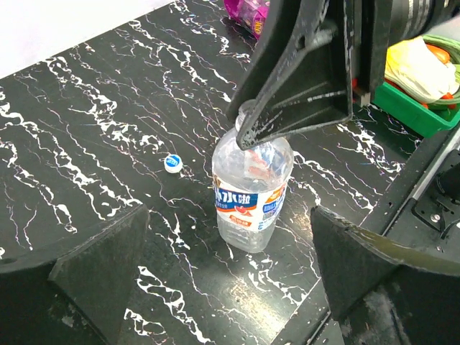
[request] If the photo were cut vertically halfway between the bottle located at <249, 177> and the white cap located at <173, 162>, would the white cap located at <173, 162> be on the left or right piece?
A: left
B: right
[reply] A
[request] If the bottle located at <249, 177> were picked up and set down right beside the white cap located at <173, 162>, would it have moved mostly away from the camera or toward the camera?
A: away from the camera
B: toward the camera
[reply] A
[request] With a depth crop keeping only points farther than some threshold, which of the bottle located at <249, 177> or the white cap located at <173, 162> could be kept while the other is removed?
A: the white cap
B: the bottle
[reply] A
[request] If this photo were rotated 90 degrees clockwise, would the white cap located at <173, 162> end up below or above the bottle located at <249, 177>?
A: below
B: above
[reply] B
